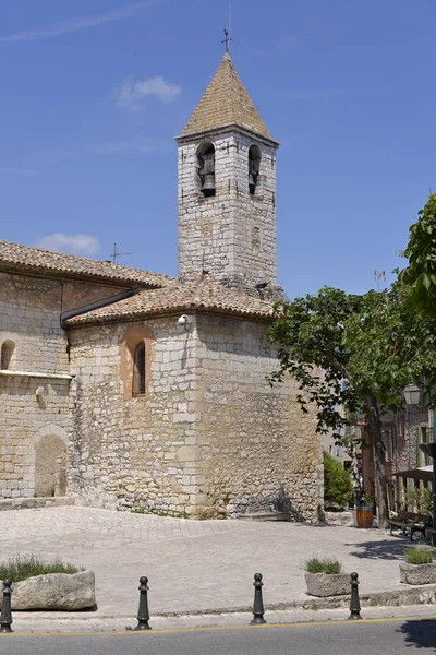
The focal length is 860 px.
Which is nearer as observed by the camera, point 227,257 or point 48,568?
point 48,568

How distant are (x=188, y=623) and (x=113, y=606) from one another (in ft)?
4.04

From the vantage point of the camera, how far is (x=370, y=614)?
444 inches

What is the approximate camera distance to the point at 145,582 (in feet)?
33.8

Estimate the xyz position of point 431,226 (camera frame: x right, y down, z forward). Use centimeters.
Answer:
(228, -108, 916)

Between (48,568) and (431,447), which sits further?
(431,447)

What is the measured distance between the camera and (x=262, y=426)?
907 inches

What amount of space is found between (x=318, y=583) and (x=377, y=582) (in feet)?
5.45

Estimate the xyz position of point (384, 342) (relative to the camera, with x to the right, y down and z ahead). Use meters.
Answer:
(3.06, 0.27, 15.77)

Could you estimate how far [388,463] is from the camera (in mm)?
43562

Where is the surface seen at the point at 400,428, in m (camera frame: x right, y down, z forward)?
(8.77, 4.85, 41.12)

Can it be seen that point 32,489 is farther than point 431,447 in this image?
Yes

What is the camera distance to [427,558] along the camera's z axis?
499 inches

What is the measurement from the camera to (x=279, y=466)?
2348 cm

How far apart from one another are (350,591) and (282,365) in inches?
452

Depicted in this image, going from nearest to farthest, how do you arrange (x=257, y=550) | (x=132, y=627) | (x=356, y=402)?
1. (x=132, y=627)
2. (x=257, y=550)
3. (x=356, y=402)

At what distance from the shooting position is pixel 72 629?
10.2m

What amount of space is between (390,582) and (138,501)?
10.4 metres

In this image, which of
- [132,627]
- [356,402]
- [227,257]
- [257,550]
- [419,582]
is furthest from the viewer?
[227,257]

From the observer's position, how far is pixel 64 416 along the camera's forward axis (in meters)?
24.4

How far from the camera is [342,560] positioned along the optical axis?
15.2 meters

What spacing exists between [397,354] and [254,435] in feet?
25.2

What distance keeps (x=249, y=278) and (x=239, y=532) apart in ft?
51.7
